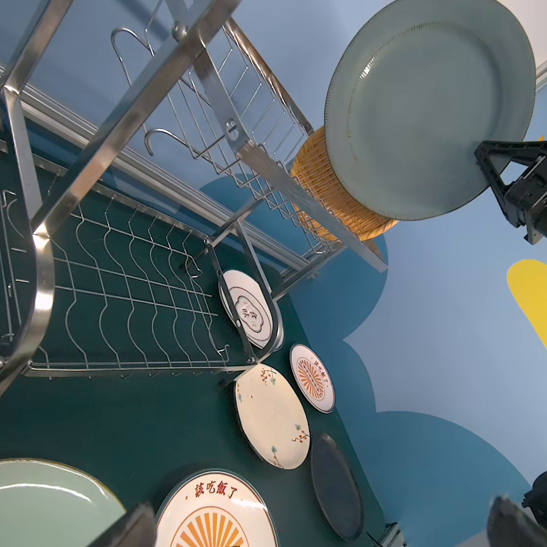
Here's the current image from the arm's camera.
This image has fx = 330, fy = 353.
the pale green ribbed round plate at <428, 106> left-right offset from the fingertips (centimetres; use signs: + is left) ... -11.4
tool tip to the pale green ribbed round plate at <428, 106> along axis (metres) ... 0.350
